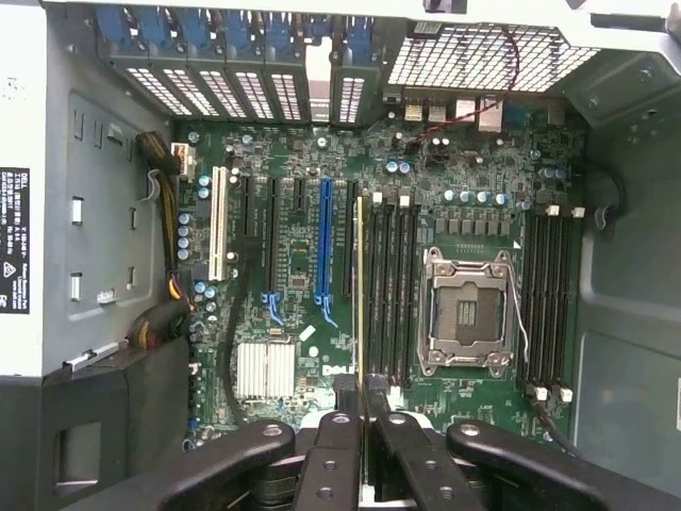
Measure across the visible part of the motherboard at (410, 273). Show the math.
Real size ≈ 30.7 cm
Edges: (192, 276), (577, 272)
Size in pixels = √((577 − 192)² + (276 − 272)²) = 385 px
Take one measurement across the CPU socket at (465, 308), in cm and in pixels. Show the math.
Real size ≈ 8.2 cm
Edges: (464, 365), (467, 262)
Size in pixels = √((467 − 464)² + (365 − 262)²) = 103 px
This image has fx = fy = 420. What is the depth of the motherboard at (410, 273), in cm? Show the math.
Depth = focal length × real size / size in pixels = 420 × 30.7 / 385 = 33.5 cm
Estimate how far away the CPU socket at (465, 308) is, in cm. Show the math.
Depth = focal length × real size / size in pixels = 420 × 8.2 / 103 = 33.4 cm
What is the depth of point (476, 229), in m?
0.33
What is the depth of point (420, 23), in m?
0.19
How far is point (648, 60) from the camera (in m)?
0.21
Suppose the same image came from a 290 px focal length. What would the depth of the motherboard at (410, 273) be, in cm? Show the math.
Depth = focal length × real size / size in pixels = 290 × 30.7 / 385 = 23.1 cm
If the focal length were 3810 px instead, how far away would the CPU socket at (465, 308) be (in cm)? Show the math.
Depth = focal length × real size / size in pixels = 3810 × 8.2 / 103 = 303.3 cm
